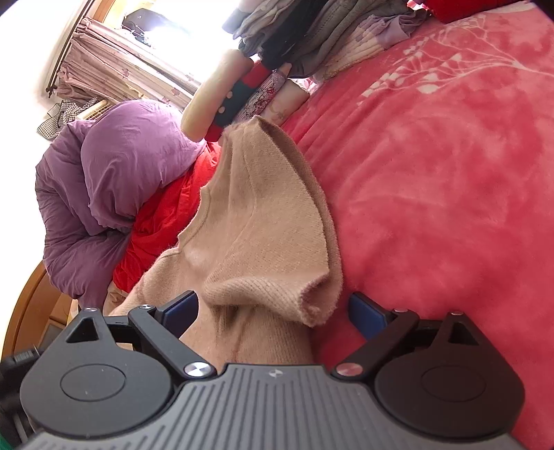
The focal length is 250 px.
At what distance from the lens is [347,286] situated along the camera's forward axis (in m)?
0.141

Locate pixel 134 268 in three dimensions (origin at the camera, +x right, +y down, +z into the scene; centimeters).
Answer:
(-41.9, 10.6, 69.0)

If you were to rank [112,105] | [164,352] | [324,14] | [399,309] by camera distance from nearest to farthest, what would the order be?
[164,352] → [399,309] → [324,14] → [112,105]

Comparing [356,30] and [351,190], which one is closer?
[351,190]

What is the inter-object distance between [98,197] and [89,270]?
0.274 metres

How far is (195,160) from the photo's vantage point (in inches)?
29.55

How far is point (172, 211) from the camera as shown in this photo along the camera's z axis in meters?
0.669

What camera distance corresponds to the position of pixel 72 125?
0.602 m

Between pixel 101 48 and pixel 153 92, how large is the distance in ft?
2.371

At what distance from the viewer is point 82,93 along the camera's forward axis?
165.9 cm

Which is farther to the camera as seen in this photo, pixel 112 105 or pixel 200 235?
pixel 112 105

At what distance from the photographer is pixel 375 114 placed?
20.2 cm

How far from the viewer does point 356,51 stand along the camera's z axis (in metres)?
0.294

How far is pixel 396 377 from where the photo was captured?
0.050m

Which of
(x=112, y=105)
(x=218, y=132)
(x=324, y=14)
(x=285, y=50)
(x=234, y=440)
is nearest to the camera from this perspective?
(x=234, y=440)

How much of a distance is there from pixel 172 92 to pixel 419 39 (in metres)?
2.072

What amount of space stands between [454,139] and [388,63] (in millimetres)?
184

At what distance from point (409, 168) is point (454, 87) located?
0.085 meters

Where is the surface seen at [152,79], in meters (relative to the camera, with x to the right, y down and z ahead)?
(-1.000, -1.268, 1.681)

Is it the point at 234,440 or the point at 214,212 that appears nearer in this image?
the point at 234,440

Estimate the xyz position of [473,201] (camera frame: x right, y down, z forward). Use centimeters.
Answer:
(9.9, -1.5, 9.9)

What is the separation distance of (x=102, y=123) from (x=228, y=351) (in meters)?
0.746

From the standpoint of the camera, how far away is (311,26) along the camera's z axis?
287mm
